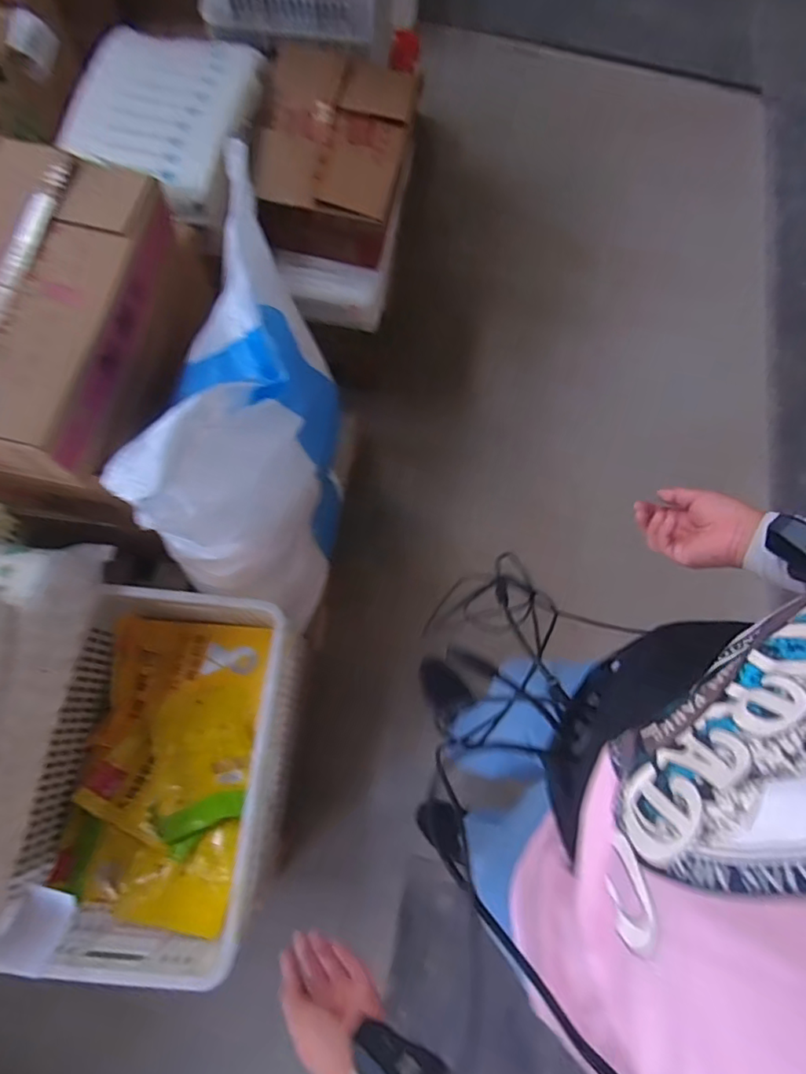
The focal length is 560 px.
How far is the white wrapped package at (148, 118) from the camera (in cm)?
98.8
